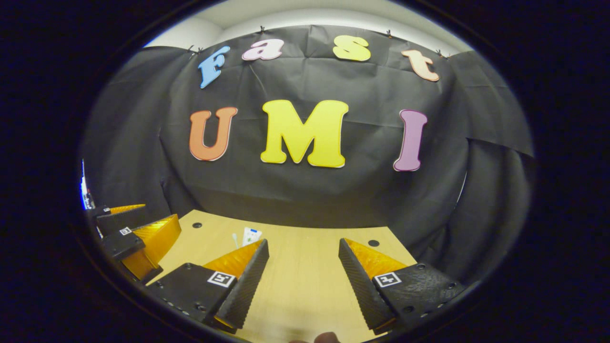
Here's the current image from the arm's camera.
Q: How far away from the viewer does point (257, 117) sit, in m? No need to be exact.
A: 0.61
Q: How far away from the viewer does point (286, 281) sit, in m? No need to be exact.
A: 0.37
Q: How far away from the viewer does point (253, 151) sit, in m? No need to be exact.
A: 0.63
Q: How far away from the viewer does point (241, 228) sit, in m? No need to be exact.
A: 0.63
